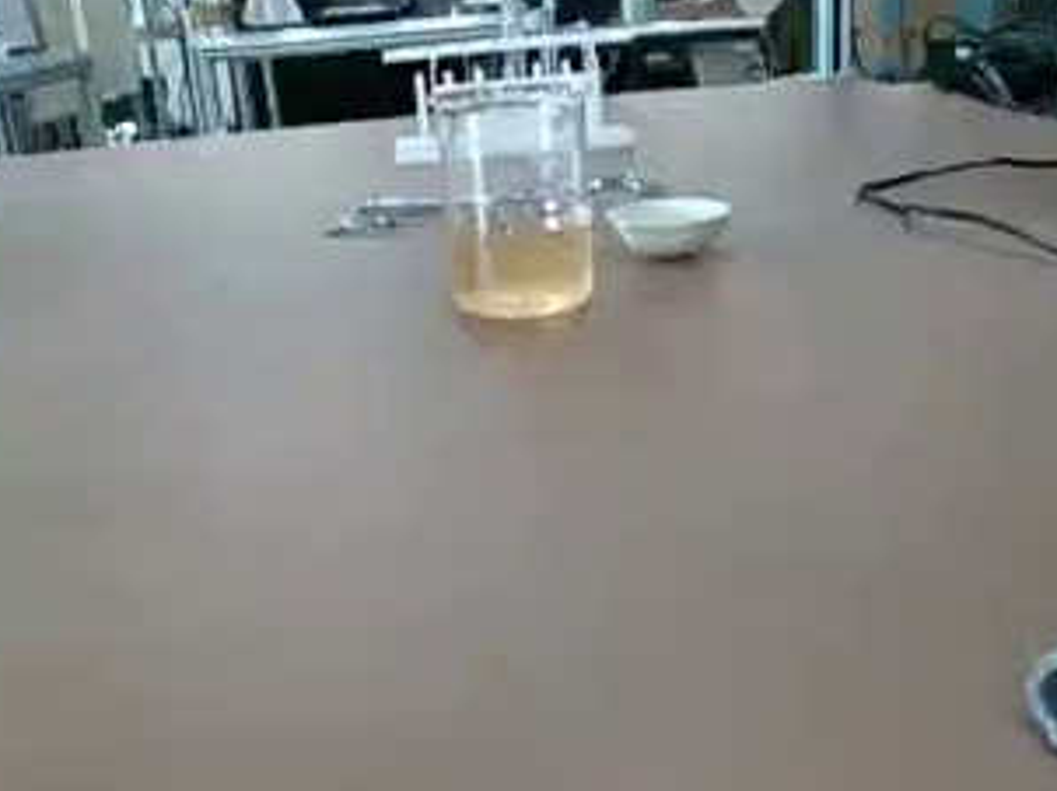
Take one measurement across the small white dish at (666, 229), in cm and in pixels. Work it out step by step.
Real size: about 5.8 cm
Opposite edges: (614, 227), (722, 227)
Size in the image = 722 - 614 = 108 px
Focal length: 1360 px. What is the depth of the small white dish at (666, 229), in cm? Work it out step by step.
Depth = focal length * real size / size in the image = 1360 * 5.8 / 108 = 73.0 cm
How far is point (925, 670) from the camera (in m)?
0.305
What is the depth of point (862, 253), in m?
0.731
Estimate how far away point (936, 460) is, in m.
0.428
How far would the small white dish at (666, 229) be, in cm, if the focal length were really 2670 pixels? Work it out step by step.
Depth = focal length * real size / size in the image = 2670 * 5.8 / 108 = 143.4 cm
